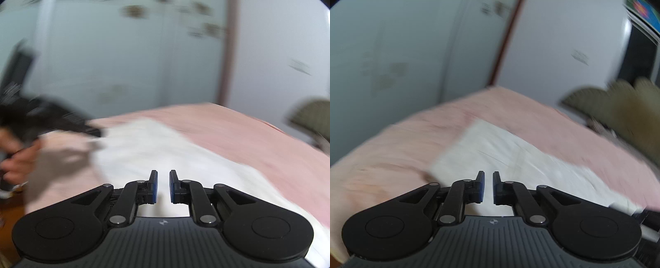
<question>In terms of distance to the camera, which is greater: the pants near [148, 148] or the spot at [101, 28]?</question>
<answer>spot at [101, 28]</answer>
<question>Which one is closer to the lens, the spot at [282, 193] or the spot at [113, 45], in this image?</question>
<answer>spot at [282, 193]</answer>
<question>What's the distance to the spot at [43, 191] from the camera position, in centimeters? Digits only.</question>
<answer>18.5</answer>
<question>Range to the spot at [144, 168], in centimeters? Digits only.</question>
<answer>26.6</answer>
